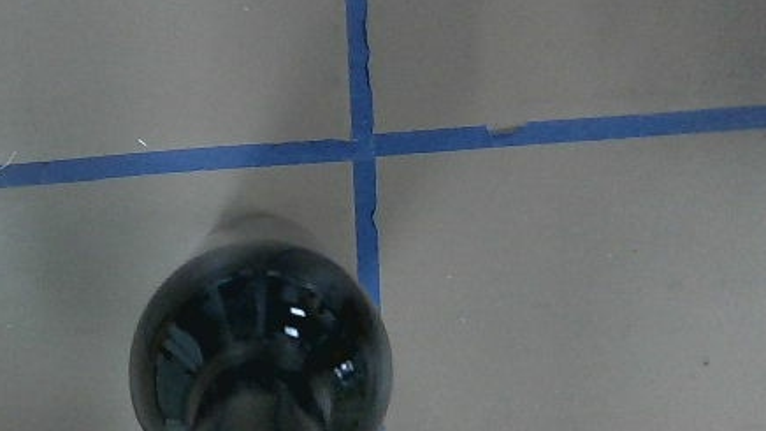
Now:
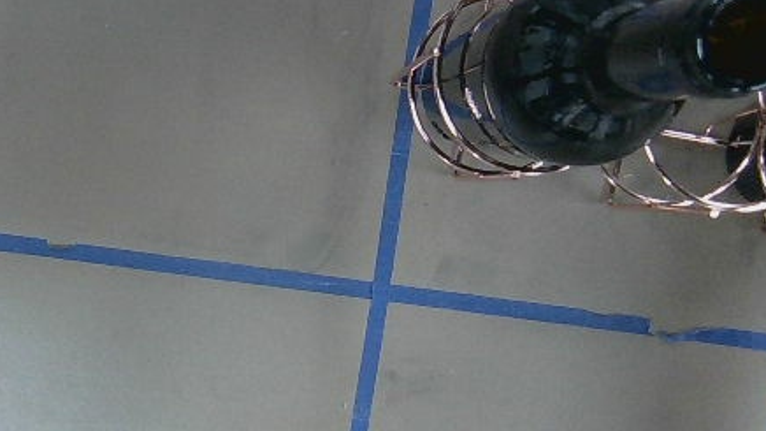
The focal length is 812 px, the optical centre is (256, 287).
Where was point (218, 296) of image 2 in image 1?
[716, 154]
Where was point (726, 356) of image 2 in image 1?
out of view
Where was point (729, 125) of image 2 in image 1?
out of view
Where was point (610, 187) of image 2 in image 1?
out of view
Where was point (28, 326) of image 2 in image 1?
[478, 242]
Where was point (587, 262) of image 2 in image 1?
out of view
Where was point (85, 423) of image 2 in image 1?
[564, 349]
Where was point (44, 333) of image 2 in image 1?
[499, 246]
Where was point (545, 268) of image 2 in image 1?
out of view
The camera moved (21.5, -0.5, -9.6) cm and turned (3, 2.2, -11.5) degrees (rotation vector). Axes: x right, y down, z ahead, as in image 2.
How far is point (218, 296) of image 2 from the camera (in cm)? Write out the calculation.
In image 1: (716, 154)
Lens distortion: small
Corrected for the turn = (716, 154) rotated by (-3, -2.2, 11.5) degrees = (687, 288)
Parallax in x = 687 - 218 = 469 px
Pixels from centre = 687 - 256 = 431 px
Depth = (focal length * move right - pixels from centre * move ahead) / parallax = (812 * 21.5 - 431 * (-9.6)) / 469 = (17458 - (-4137.6)) / 469 = 21595.6 / 469 = 46.0 cm
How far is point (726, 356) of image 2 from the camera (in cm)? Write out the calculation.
In image 1: out of view, so can't triangulate
Depth by eye ≈ 45.9 cm
